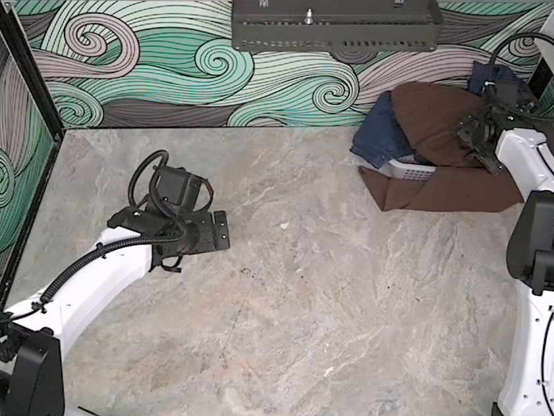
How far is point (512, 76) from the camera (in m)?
1.142
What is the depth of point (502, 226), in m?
1.057
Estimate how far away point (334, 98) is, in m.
1.237
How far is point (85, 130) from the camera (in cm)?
125.7
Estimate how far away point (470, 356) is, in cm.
87.5
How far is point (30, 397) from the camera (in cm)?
42.1
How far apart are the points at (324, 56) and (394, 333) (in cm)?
64.2
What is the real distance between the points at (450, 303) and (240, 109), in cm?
67.6
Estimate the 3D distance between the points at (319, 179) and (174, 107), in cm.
42.4
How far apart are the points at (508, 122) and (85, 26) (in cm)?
88.2
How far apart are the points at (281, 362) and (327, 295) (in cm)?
16.2
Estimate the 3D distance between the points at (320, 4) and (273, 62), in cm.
20.7
